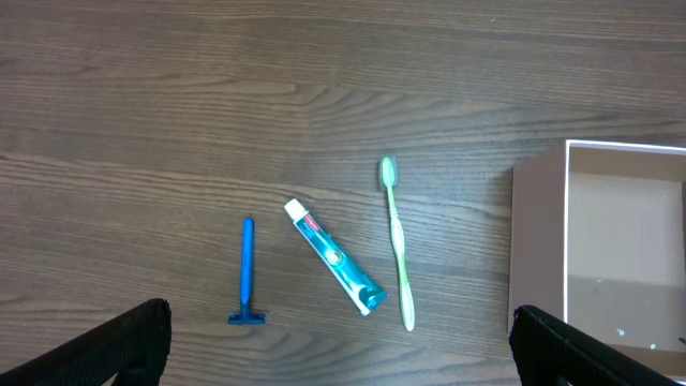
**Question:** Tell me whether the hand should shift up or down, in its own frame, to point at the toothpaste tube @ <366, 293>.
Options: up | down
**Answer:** down

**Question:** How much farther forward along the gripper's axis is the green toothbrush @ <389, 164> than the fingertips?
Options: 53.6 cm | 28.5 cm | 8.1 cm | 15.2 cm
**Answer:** 28.5 cm

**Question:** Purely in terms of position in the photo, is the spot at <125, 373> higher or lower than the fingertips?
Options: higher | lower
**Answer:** lower

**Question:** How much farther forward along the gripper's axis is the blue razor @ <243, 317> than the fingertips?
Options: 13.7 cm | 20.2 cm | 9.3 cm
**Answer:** 20.2 cm

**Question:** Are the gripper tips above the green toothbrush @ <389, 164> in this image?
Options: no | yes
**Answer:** no

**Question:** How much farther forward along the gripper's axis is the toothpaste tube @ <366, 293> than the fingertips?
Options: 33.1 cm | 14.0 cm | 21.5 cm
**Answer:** 21.5 cm

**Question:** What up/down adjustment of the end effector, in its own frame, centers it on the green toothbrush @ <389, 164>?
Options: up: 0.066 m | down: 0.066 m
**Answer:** down: 0.066 m

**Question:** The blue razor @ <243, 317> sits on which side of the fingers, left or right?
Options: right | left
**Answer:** left

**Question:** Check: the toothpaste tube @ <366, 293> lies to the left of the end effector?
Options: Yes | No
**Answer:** No

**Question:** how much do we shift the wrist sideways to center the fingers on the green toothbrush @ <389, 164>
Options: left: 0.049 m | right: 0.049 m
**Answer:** right: 0.049 m

